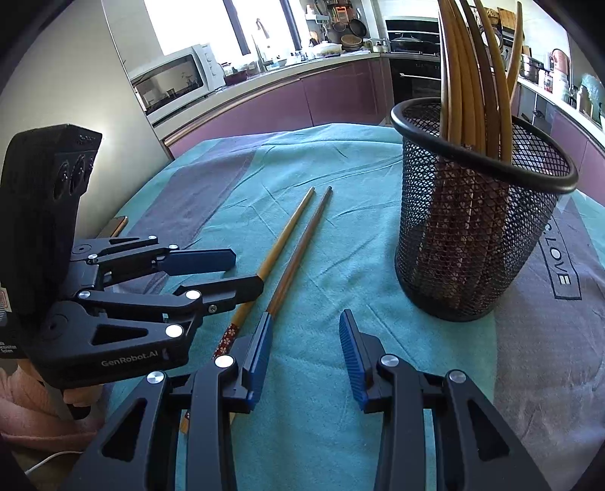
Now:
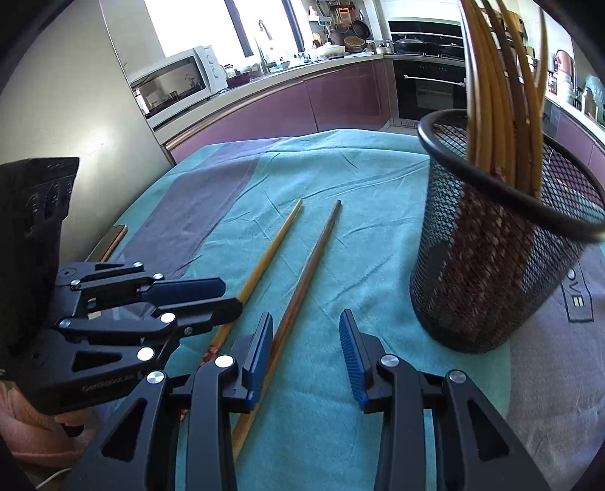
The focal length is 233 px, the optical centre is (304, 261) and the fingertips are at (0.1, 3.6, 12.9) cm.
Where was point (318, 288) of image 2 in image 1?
[309, 263]
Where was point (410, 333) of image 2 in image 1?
[396, 302]
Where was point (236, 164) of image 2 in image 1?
[233, 157]
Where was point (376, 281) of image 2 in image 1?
[363, 257]
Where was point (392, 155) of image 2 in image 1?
[381, 146]
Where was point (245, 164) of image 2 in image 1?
[242, 156]
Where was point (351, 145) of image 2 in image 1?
[342, 138]
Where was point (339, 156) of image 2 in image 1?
[331, 148]
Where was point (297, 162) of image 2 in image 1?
[291, 154]
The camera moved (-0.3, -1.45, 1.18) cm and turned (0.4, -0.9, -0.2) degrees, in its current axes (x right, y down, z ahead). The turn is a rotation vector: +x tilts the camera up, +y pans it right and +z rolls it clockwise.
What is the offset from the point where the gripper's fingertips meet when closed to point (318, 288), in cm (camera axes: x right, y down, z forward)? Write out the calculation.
Match in image 1: (309, 263)
Lens distortion: small
Corrected for the turn = (309, 263) rotated by (-0.4, 0.9, 0.2) degrees = (313, 265)
Shift in y = 265 - 288 = -23 px
Pixels from centre = 265 - 261 = 4 px
Depth = (focal length * move down - pixels from centre * move ahead) / shift = (233 * (-1.45) - 4 * 1.18) / (-23) = (-337.85 - 4.72) / (-23) = -342.57 / (-23) = 14.9 cm
Right of the camera = (x - centre x) * depth / focal length = (318 - 304) * 14.9 / 233 = 0.9 cm
Down from the camera = (y - centre y) * depth / focal length = (288 - 261) * 14.9 / 233 = 1.7 cm
From the fingertips = (right, down, depth) - fingertips = (0.9, 1.7, 14.9) - (0.1, 3.6, 12.9) = (0.8, -1.9, 2.0) cm
Between the fingers? no
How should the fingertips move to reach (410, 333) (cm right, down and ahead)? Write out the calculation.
Match in image 1: (396, 302)
Lens distortion: too large to triangulate
Depth ≈ 11.3 cm
Right of the camera ≈ 5.8 cm
Down from the camera ≈ 3.9 cm
From the fingertips = (right, down, depth) - fingertips = (5.8, 3.9, 11.3) - (0.1, 3.6, 12.9) = (5.7, 0.3, -1.6) cm
Between the fingers? no
